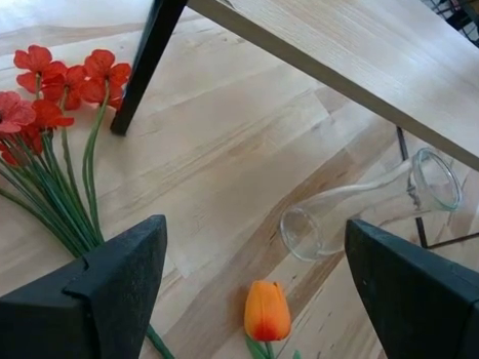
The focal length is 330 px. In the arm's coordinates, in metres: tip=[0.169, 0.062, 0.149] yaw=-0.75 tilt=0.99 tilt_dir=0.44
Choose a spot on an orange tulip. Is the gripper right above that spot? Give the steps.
Orange tulip: at (268, 310)
Spot straight below the gripper: (130, 307)
Error right in the image ≈ 0.095 m
Error up in the image ≈ 0.001 m
Image right, in the arm's axes = (cos(yaw), sin(yaw)) = (cos(-0.75), sin(-0.75)) = (0.732, -0.682)
Image up, in the arm's axes = (-sin(yaw), cos(yaw)) = (0.682, 0.732)
Move = error right * image right + error up * image up = 0.095 * (0.732, -0.682) + 0.001 * (0.682, 0.732) = (0.070, -0.064) m
Target = tip + move = (0.169, 0.062) + (0.070, -0.064) = (0.239, -0.002) m
Distance to move = sqrt(0.070^2 + (-0.064)^2) = 0.095 m
Lined up (within 0.02 m)? 0.095 >= 0.02, so no
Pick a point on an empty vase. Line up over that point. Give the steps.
Empty vase: at (368, 203)
Spot straight below the gripper: (130, 307)
Error right in the image ≈ 0.186 m
Error up in the image ≈ 0.095 m
Image right, in the arm's axes = (cos(yaw), sin(yaw)) = (cos(-0.75), sin(-0.75)) = (0.732, -0.682)
Image up, in the arm's axes = (-sin(yaw), cos(yaw)) = (0.682, 0.732)
Move = error right * image right + error up * image up = 0.186 * (0.732, -0.682) + 0.095 * (0.682, 0.732) = (0.201, -0.057) m
Target = tip + move = (0.169, 0.062) + (0.201, -0.057) = (0.370, 0.005) m
Distance to move = sqrt(0.201^2 + (-0.057)^2) = 0.209 m
Lined up before the move (within 0.02 m)? 0.209 >= 0.02, so no
